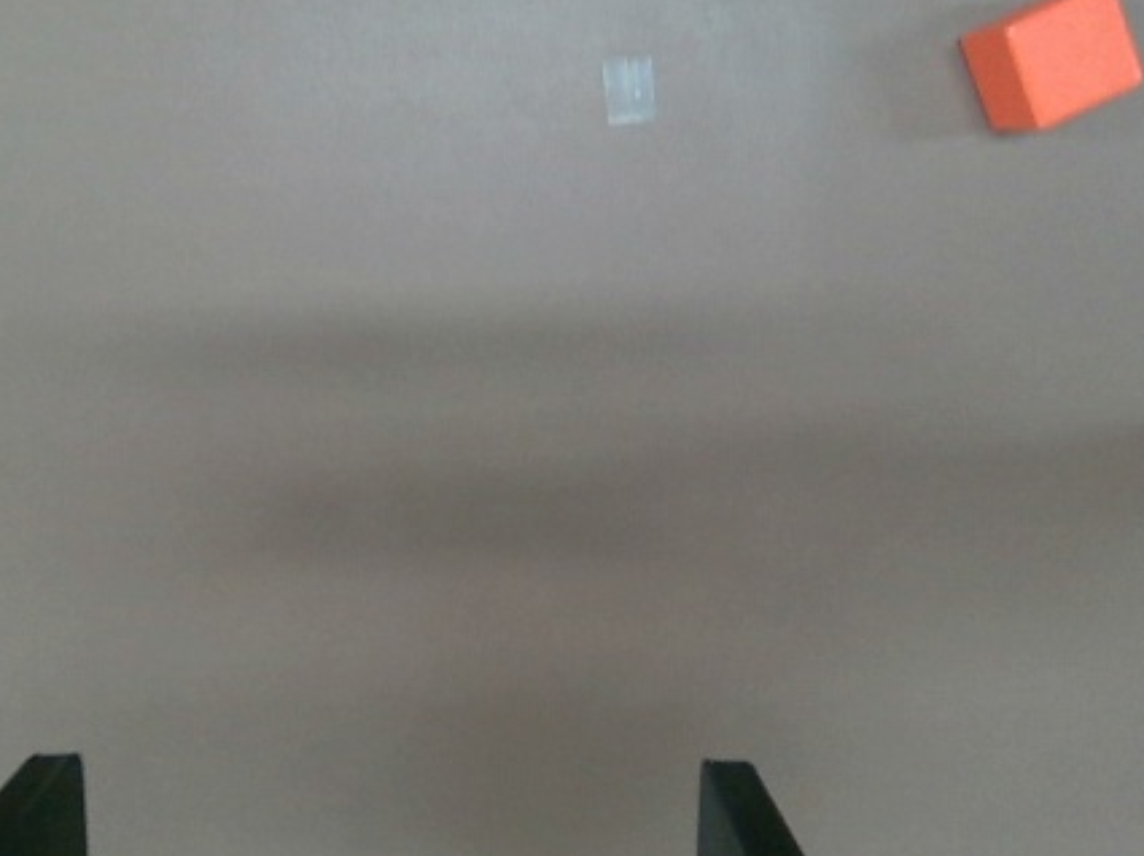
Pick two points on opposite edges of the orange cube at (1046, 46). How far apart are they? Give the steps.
Physical span ~ 5.4 cm
Edges: (1031, 7), (1075, 117)
Apparent span = sqrt((1075 - 1031)**2 + (117 - 7)**2) = 118 px
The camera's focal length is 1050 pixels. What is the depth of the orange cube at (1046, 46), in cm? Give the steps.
Depth = focal length * physical span / apparent span = 1050 * 5.4 / 118 = 48.1 cm
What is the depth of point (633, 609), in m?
0.584
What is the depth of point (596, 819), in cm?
61.4
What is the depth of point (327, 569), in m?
0.585
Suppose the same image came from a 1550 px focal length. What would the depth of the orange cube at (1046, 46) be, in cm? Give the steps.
Depth = focal length * physical span / apparent span = 1550 * 5.4 / 118 = 70.9 cm
